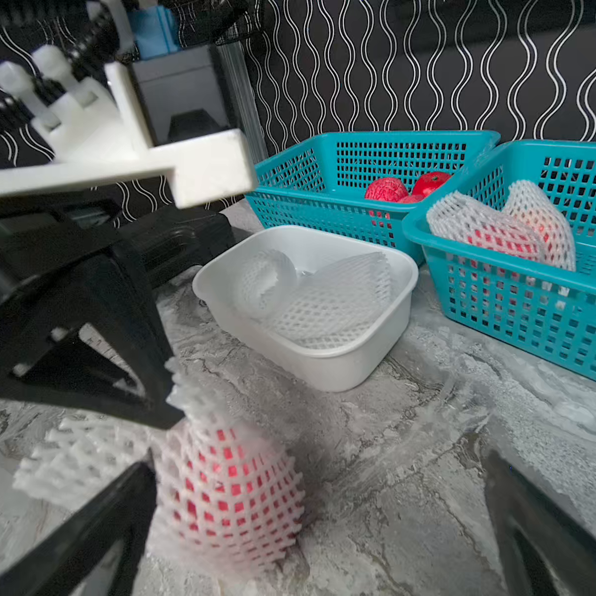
* **the white smooth plastic tub located at (335, 369) range from camera (centimeters):** 28.0
* **sideways offset of the white smooth plastic tub located at (335, 369) from fingertips (centimeters; positive means left):** -0.8
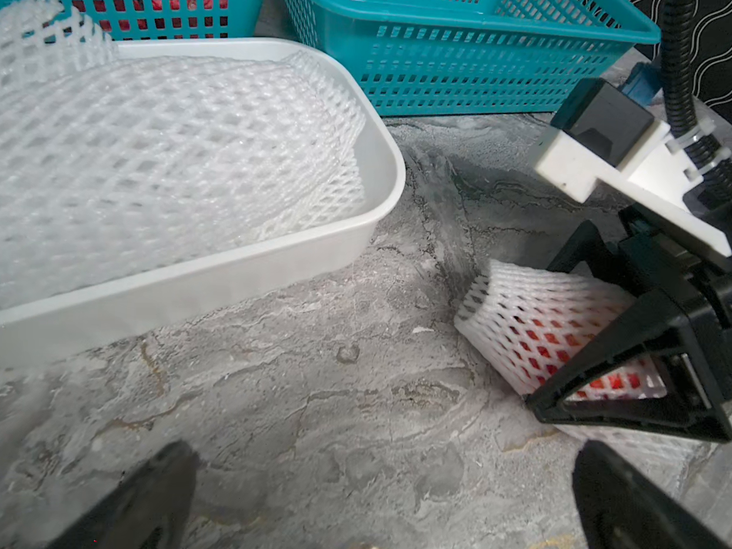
* **the white smooth plastic tub located at (34, 332) range from camera (centimeters):** 15.6
* **sideways offset of the white smooth plastic tub located at (34, 332) from fingertips (centimeters; use signs: + is left):** 14.0
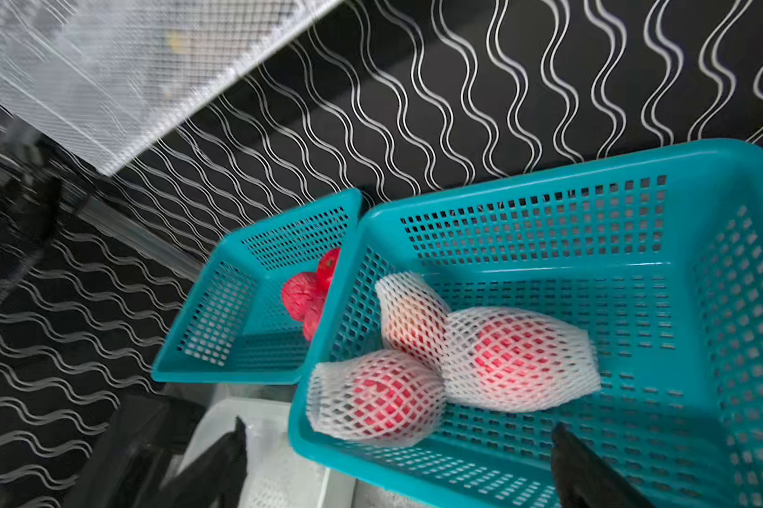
* **the white smooth plastic tub located at (258, 411) range from camera (centimeters):** 38.8
* **sideways offset of the white smooth plastic tub located at (258, 411) from fingertips (centimeters; use signs: + is left):** 17.6
